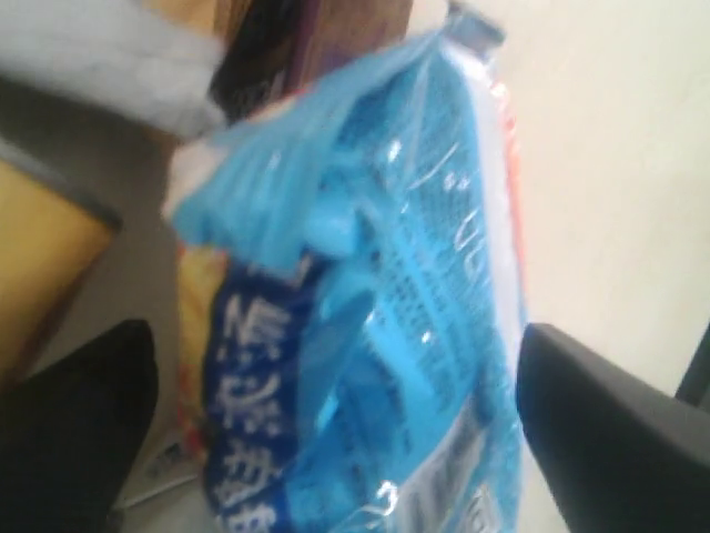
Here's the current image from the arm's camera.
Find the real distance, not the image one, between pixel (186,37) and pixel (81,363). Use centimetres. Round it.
7
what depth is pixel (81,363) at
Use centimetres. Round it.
9
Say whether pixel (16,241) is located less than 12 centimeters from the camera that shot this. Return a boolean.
true
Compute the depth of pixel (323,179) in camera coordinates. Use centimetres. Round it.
7
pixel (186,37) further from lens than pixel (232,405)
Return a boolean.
true
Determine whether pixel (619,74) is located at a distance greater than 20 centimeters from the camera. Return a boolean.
true
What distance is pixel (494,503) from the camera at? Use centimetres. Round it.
13
